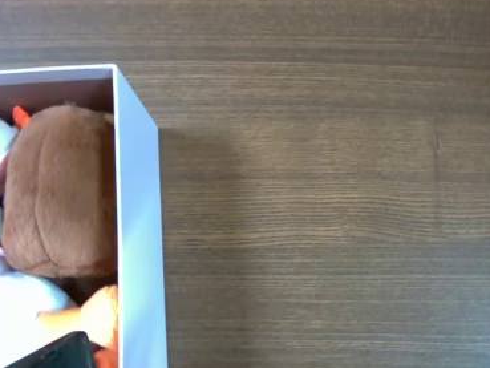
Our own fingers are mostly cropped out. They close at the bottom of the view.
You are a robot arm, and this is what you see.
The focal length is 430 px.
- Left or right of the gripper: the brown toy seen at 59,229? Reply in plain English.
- Should be left.
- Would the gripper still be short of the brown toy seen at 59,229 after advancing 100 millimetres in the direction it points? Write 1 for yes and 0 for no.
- 1
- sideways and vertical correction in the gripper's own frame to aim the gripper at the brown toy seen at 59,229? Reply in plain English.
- The gripper should go 137 millimetres to the left and 41 millimetres down.
